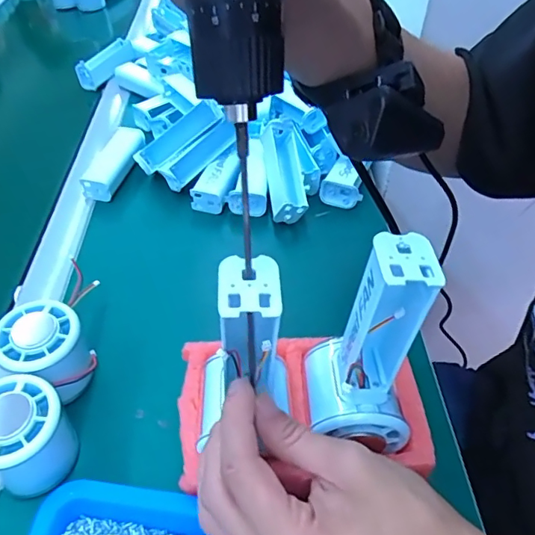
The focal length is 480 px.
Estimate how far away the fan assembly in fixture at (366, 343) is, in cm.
24.8
